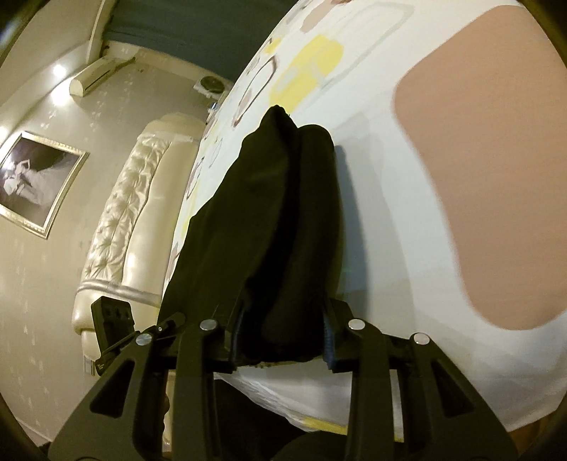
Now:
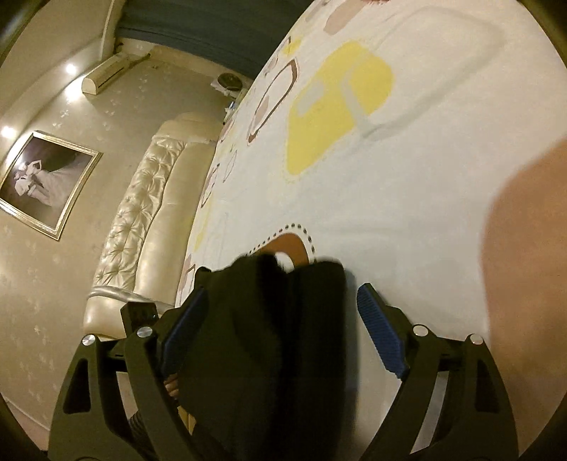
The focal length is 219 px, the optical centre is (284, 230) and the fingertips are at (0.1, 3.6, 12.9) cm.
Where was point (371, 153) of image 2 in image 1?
[325, 96]
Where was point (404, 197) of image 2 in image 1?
[345, 107]
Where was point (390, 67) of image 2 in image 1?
[342, 45]
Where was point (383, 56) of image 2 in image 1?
[339, 39]
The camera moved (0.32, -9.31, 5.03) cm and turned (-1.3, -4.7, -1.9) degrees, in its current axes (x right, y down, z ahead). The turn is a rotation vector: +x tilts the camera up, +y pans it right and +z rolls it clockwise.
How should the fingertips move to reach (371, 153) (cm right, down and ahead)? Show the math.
Same point in image 1: (325, 96)
Lens distortion: too large to triangulate
Estimated depth: about 14.6 cm
Right of the camera: about 6.5 cm
Down from the camera: about -5.7 cm
From the fingertips = (right, down, depth) - fingertips = (6.5, -5.7, 14.6) - (0.1, 3.6, 12.9) = (6.4, -9.3, 1.7) cm
Between the fingers? no
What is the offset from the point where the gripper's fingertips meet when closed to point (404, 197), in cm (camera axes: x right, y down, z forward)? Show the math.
Same point in image 1: (345, 107)
Lens distortion: too large to triangulate
Estimated depth: about 11.3 cm
Right of the camera: about 7.1 cm
Down from the camera: about -1.9 cm
From the fingertips = (right, down, depth) - fingertips = (7.1, -1.9, 11.3) - (0.1, 3.6, 12.9) = (7.0, -5.5, -1.6) cm
Between the fingers? no
